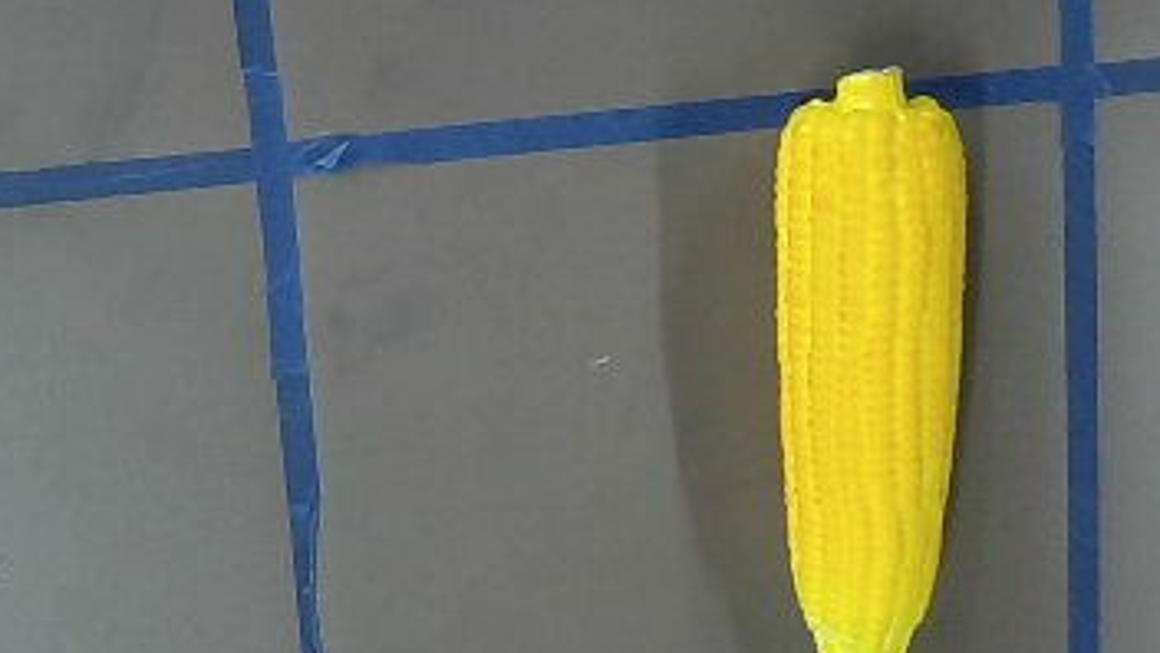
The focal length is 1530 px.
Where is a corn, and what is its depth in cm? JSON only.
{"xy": [868, 159], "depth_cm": 40.6}
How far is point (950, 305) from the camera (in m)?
0.42
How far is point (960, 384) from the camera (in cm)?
46.3
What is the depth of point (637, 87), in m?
0.44
